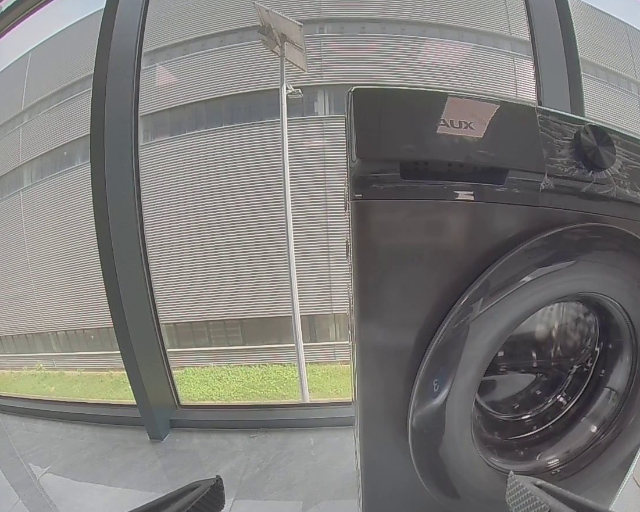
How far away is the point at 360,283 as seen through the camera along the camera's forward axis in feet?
1.052

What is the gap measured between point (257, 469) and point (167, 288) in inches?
27.19

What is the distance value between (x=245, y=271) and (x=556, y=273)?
0.892m

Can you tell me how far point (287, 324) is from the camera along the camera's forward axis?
3.349 feet

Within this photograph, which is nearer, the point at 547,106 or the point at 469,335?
the point at 469,335

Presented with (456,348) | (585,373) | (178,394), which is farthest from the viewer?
(178,394)

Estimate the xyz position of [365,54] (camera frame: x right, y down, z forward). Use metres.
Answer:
(0.129, -0.662, 0.922)

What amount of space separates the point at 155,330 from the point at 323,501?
2.701 feet

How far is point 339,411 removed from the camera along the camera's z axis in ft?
3.235

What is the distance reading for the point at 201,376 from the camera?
1063 millimetres

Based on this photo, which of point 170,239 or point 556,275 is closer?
point 556,275

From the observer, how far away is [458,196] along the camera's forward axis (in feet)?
0.992

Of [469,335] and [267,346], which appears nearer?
[469,335]

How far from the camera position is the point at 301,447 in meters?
0.859

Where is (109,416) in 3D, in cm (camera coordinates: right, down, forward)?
(-92.1, 62.0, 103.1)

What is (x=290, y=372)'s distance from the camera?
1035 mm

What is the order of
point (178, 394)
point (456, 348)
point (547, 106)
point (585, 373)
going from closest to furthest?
point (456, 348)
point (585, 373)
point (547, 106)
point (178, 394)

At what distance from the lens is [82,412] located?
104.7 centimetres

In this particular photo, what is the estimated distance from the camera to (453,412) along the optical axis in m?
0.281

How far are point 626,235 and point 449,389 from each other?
1.062 ft

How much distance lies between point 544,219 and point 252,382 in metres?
1.046

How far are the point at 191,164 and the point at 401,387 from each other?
0.976 metres

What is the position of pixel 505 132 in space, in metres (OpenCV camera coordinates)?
(0.193, -0.143, 0.290)
